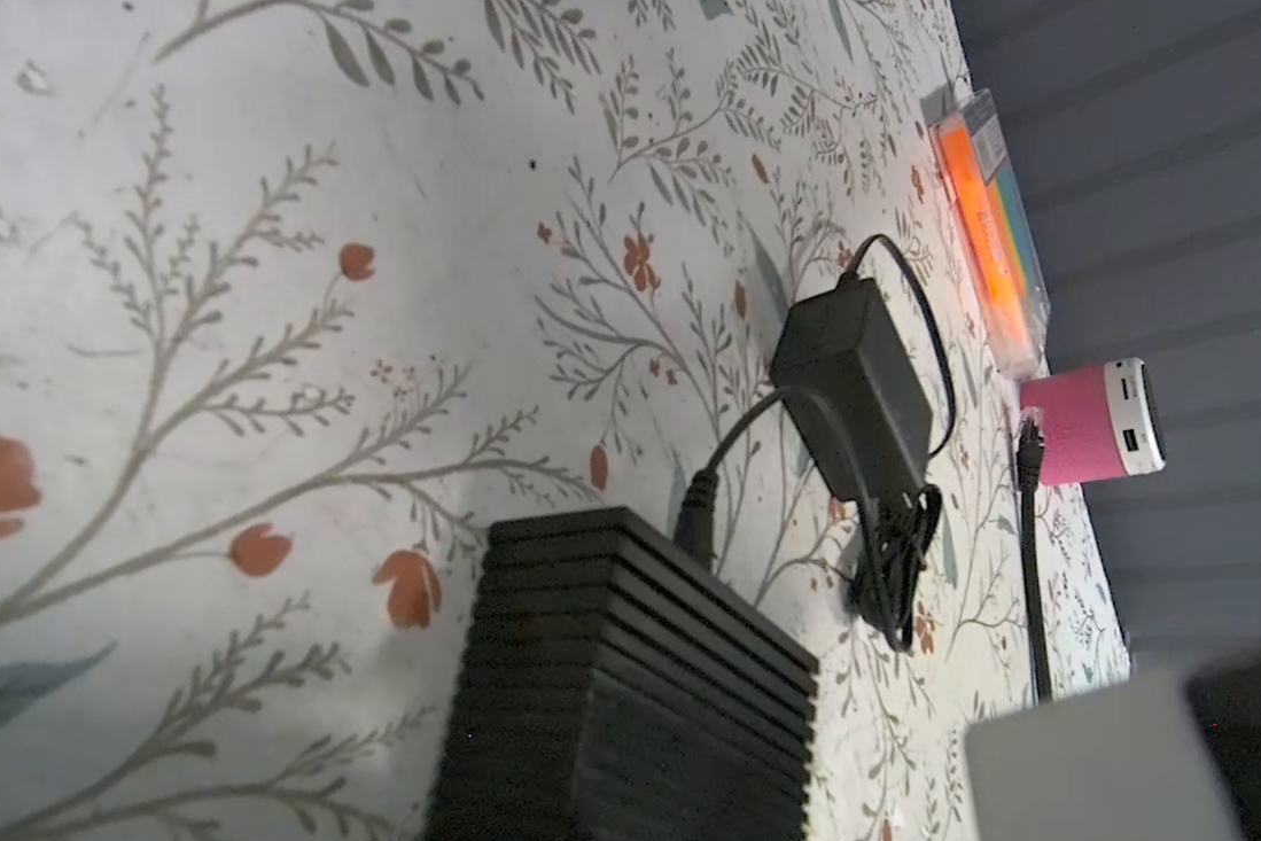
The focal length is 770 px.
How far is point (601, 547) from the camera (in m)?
0.110
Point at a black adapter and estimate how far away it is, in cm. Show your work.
Pixel: (841, 355)
Endpoints: (808, 297), (898, 497)
Span in the image = √((898 - 808)² + (497 - 297)²) = 219 px
True span ≈ 6.0 cm
Depth = focal length · true span / span in the image = 770 · 6.0 / 219 = 21.1 cm
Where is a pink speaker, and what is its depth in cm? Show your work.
Pixel: (1094, 407)
Endpoints: (1081, 371), (1101, 479)
Span in the image = √((1101 - 1081)² + (479 - 371)²) = 110 px
True span ≈ 5.8 cm
Depth = focal length · true span / span in the image = 770 · 5.8 / 110 = 40.6 cm
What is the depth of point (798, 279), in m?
0.245
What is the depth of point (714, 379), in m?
0.194
